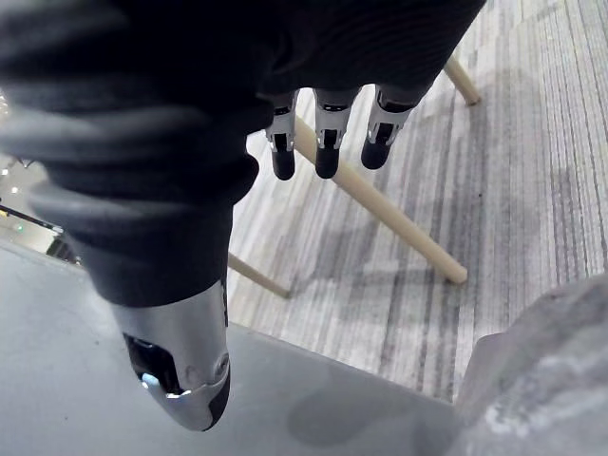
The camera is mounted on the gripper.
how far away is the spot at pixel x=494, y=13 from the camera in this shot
74.1 centimeters.

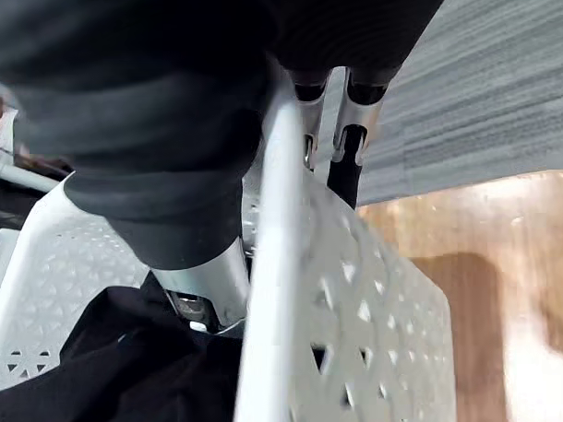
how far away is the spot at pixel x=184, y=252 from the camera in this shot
6.8 centimeters.

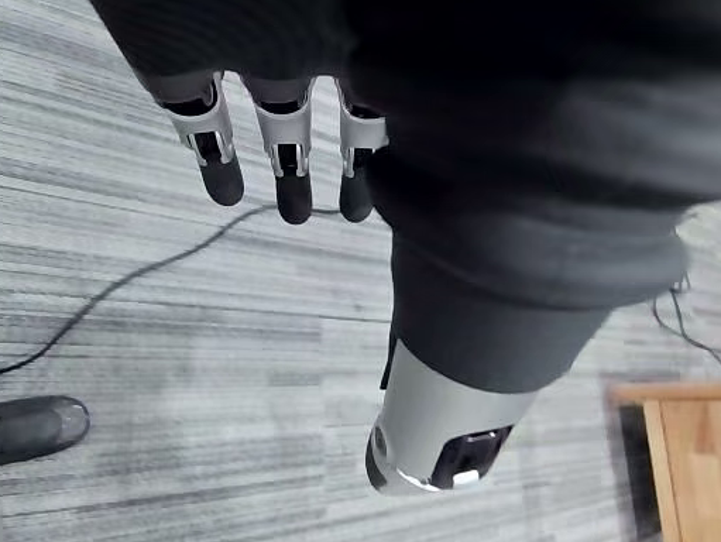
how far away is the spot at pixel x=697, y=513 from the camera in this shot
89.0 centimeters.

